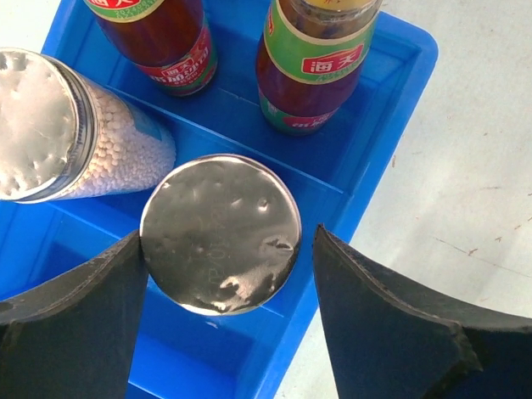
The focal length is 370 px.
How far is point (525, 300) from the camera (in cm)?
26.7
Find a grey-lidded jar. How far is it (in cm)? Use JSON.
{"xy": [47, 140], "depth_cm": 13.2}
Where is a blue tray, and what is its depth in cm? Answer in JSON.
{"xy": [205, 356], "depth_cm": 28.6}
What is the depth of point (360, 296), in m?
0.093
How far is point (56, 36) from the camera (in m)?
0.202
